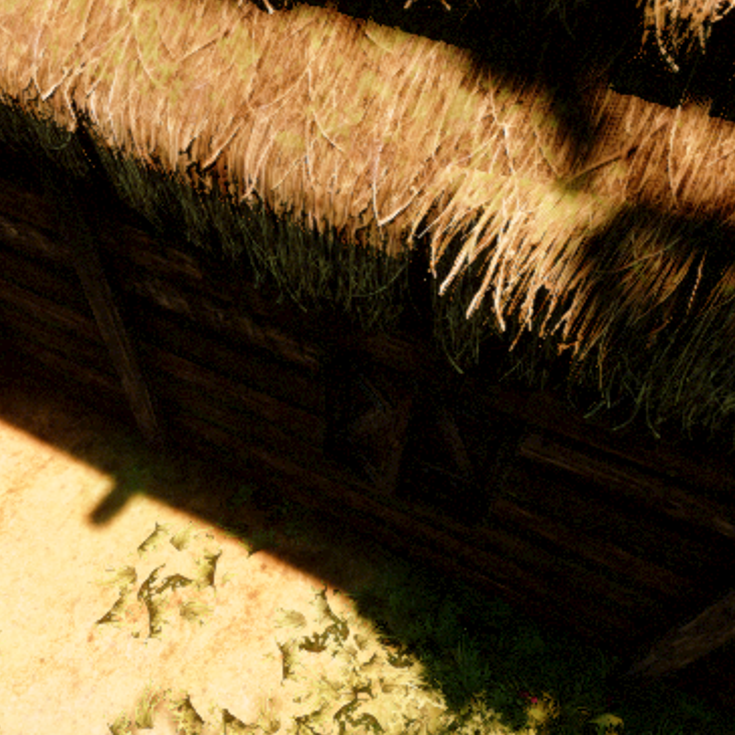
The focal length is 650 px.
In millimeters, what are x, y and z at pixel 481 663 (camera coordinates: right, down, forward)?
(785, 2037, 4561)

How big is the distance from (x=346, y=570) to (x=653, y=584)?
2.15 metres

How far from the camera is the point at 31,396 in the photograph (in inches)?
223

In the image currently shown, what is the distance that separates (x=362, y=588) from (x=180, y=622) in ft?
4.29

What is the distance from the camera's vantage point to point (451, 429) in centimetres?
373

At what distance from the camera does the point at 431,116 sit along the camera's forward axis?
80.5 inches

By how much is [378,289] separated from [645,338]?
910 millimetres

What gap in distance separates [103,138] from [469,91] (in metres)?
1.37

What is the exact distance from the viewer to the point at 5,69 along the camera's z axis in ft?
7.88

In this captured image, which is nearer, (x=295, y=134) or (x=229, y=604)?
(x=295, y=134)

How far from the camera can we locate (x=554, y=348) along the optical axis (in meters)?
2.19

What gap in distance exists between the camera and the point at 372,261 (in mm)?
2256

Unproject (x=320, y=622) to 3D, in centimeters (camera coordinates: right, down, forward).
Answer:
(-34, 179, 461)

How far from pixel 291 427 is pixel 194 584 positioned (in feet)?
4.78

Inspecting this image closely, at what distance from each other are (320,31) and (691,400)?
1728mm

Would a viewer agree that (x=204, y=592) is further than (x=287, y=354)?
Yes

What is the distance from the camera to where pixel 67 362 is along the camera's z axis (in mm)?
5149

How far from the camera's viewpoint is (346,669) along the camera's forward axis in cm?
444

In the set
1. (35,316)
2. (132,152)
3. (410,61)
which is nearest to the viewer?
(410,61)

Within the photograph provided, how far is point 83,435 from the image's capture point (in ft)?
18.0

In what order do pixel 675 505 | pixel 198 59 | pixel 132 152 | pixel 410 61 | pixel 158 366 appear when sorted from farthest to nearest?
pixel 158 366, pixel 675 505, pixel 132 152, pixel 198 59, pixel 410 61

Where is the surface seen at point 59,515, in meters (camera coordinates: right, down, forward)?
(-2.39, 1.14, 5.02)

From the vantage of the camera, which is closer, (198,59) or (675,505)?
(198,59)
